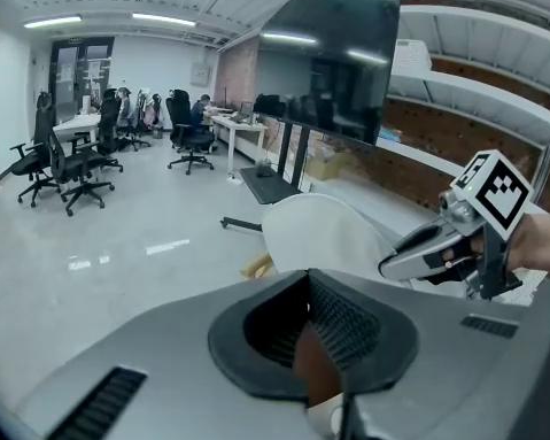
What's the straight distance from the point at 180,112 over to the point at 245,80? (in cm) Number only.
167.2
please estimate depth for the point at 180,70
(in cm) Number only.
350.7
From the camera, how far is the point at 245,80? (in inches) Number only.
114.8
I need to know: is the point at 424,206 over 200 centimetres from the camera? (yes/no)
No.
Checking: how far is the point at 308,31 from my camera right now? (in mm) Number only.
456
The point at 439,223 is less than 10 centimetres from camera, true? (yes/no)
No.
